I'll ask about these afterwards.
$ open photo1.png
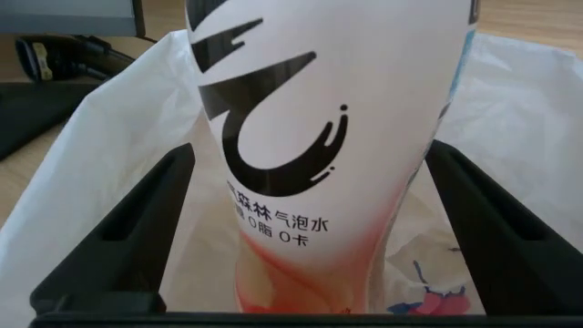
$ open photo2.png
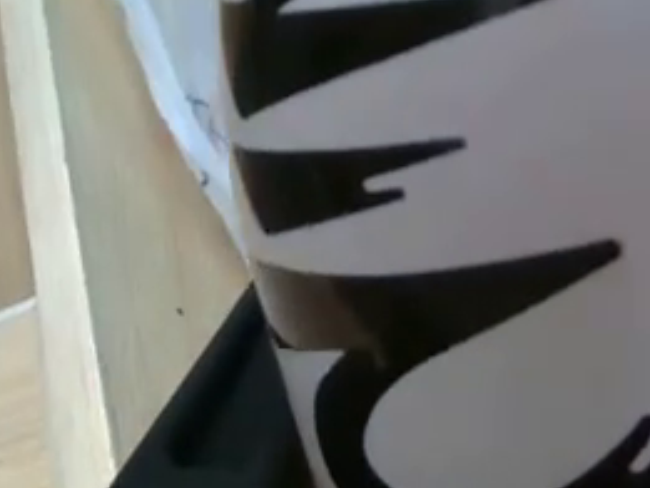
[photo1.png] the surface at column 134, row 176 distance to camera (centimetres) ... 12.6
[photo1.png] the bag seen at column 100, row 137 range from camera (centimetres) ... 10.7
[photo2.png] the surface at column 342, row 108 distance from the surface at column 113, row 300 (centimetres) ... 28.3
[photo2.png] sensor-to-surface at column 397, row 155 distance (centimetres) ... 6.1
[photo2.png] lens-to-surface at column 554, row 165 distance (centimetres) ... 5.6
